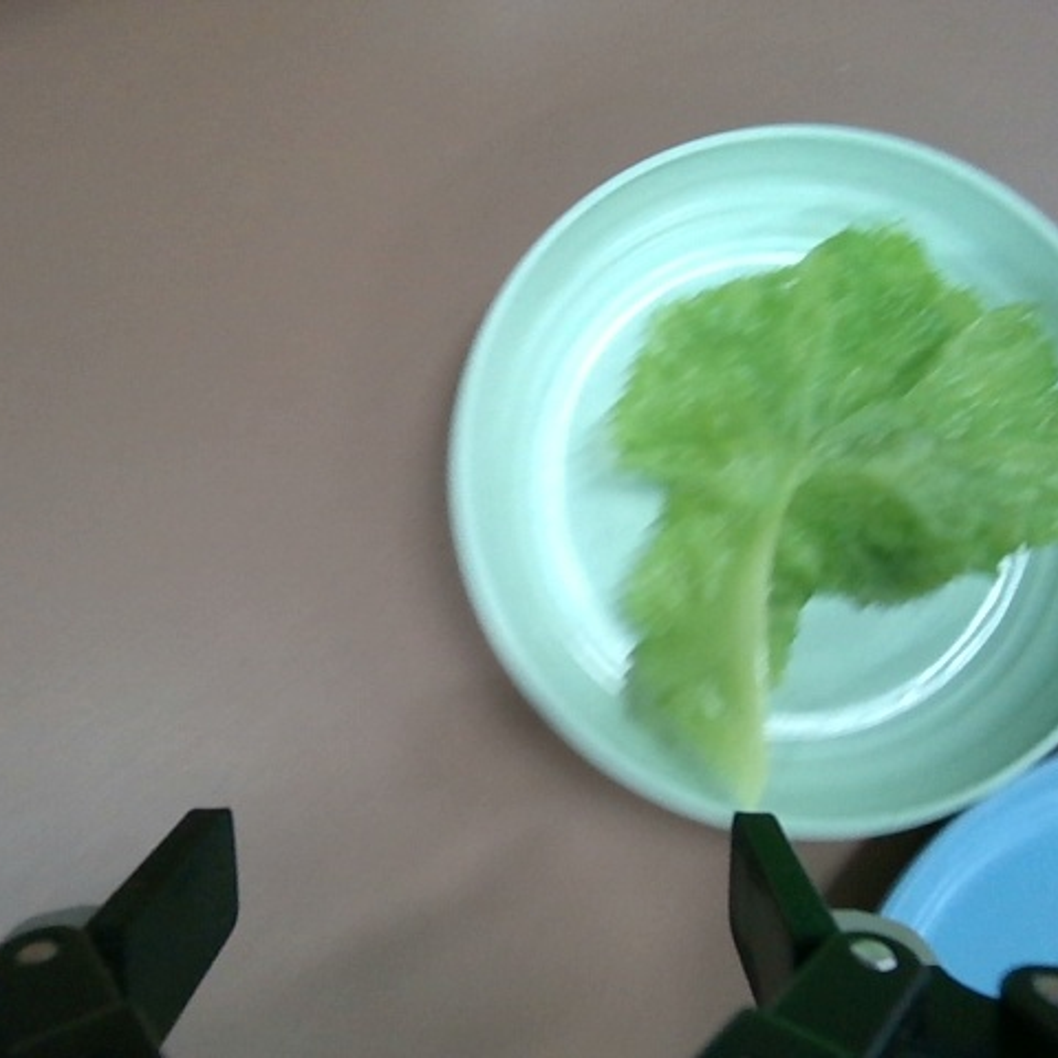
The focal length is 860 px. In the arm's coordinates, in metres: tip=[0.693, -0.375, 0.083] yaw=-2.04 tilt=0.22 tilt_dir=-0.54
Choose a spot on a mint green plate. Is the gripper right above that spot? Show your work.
Mint green plate: at (922, 704)
Spot straight below the gripper: (497, 789)
Offset right in the picture ~ 0.121 m
Offset up in the picture ~ 0.023 m
Picture right, in the arm's axes = (cos(yaw), sin(yaw)) = (cos(-2.04), sin(-2.04)) = (-0.452, -0.892)
Picture up, in the arm's axes = (-sin(yaw), cos(yaw)) = (0.892, -0.452)
Move = offset right * picture right + offset up * picture up = 0.121 * (-0.452, -0.892) + 0.023 * (0.892, -0.452) = (-0.034, -0.118) m
Target = tip + move = (0.693, -0.375) + (-0.034, -0.118) = (0.659, -0.493) m
Distance to move = sqrt((-0.034)**2 + (-0.118)**2) = 0.123 m
Lined up (within 0.02 m)? 0.123 >= 0.02, so no
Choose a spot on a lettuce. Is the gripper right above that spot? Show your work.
Lettuce: at (854, 430)
Spot straight below the gripper: (497, 789)
Offset right in the picture ~ 0.101 m
Offset up in the picture ~ 0.099 m
Picture right, in the arm's axes = (cos(yaw), sin(yaw)) = (cos(-2.04), sin(-2.04)) = (-0.452, -0.892)
Picture up, in the arm's axes = (-sin(yaw), cos(yaw)) = (0.892, -0.452)
Move = offset right * picture right + offset up * picture up = 0.101 * (-0.452, -0.892) + 0.099 * (0.892, -0.452) = (0.043, -0.135) m
Target = tip + move = (0.693, -0.375) + (0.043, -0.135) = (0.736, -0.510) m
Distance to move = sqrt(0.043**2 + (-0.135)**2) = 0.142 m
Lined up (within 0.02 m)? 0.142 >= 0.02, so no
